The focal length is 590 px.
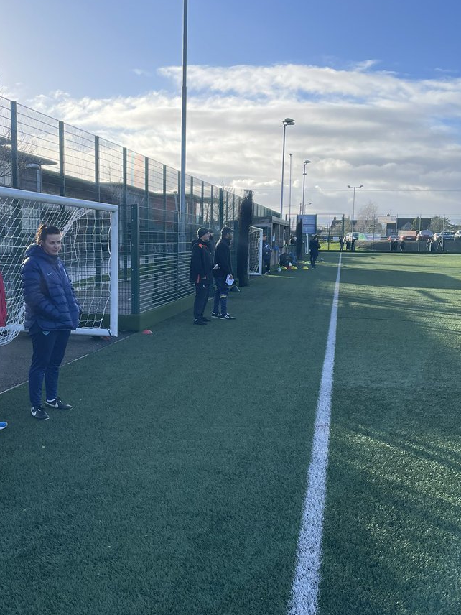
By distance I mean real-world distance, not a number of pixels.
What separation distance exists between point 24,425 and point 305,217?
1918 inches

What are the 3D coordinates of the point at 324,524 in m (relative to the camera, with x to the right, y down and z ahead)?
(0.59, 1.36, 3.77)

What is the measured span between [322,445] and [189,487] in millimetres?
1452

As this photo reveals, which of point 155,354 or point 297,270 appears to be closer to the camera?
point 155,354

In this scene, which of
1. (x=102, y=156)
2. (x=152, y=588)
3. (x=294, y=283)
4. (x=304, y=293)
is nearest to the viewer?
(x=152, y=588)

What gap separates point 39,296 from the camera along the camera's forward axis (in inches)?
217

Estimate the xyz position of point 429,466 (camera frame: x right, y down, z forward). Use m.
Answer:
(1.56, 1.26, 4.78)

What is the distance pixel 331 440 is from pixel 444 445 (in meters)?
0.96

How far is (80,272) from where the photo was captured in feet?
34.8

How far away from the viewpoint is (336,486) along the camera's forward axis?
171 inches

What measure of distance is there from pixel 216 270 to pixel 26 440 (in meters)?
7.93

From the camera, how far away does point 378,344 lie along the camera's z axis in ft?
33.5

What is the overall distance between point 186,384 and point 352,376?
2.23 m

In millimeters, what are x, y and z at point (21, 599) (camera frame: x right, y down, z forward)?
(-1050, 1464, 2931)

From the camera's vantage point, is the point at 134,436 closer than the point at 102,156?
Yes

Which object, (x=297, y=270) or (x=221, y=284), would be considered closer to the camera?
(x=221, y=284)

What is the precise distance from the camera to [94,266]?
35.5 ft

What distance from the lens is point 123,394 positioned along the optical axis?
6.68 metres

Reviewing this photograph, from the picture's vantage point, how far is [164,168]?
13960mm

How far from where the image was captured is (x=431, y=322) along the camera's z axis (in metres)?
12.9

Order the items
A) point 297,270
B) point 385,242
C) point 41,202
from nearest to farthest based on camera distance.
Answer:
1. point 41,202
2. point 297,270
3. point 385,242

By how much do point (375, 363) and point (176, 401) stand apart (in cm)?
344

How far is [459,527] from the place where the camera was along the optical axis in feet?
12.5
